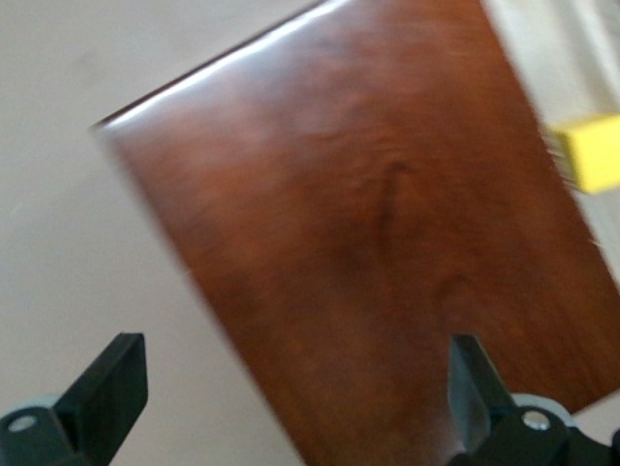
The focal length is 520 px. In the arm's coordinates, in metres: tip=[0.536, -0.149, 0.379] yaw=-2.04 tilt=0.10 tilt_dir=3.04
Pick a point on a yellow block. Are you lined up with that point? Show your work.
Yellow block: pixel (600, 146)
Where the gripper would land: (303, 207)
Offset right in the picture ≈ 0.225 m
Offset up in the picture ≈ 0.027 m
Picture right, in the arm's axes = (cos(yaw), sin(yaw)) = (cos(-2.04), sin(-2.04)) = (-0.452, -0.892)
Picture up, in the arm's axes = (-sin(yaw), cos(yaw)) = (0.892, -0.452)
Move = offset right × picture right + offset up × picture up = 0.225 × (-0.452, -0.892) + 0.027 × (0.892, -0.452) = (-0.078, -0.213) m
Target = tip + move = (0.536, -0.149) + (-0.078, -0.213) = (0.458, -0.362) m
Length of the move = √((-0.078)² + (-0.213)²) = 0.227 m
Lined up (within 0.02 m)? 0.227 ≥ 0.02, so no
